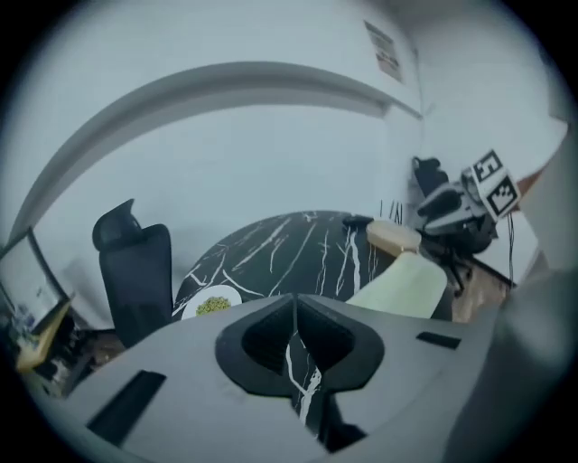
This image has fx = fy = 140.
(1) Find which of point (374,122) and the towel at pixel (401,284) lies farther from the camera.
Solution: Point (374,122).
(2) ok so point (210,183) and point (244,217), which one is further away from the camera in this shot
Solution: Point (244,217).
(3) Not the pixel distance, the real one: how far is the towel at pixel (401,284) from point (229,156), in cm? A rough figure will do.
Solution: 83 cm.
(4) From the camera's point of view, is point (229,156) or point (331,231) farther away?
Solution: Point (229,156).
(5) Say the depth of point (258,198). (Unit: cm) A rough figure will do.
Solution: 75 cm.
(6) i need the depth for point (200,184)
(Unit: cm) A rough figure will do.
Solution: 60 cm.
